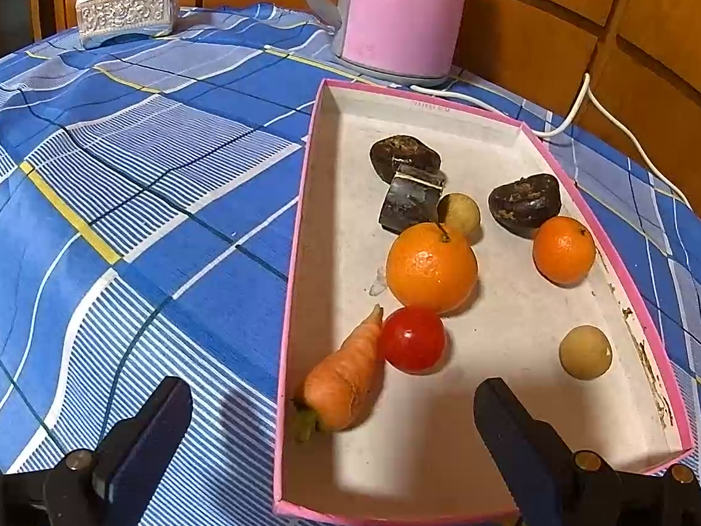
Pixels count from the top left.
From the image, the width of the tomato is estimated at 25 mm.
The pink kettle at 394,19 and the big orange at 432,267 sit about 317 mm from each other.
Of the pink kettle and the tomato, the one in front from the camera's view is the tomato.
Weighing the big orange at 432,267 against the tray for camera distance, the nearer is the tray.
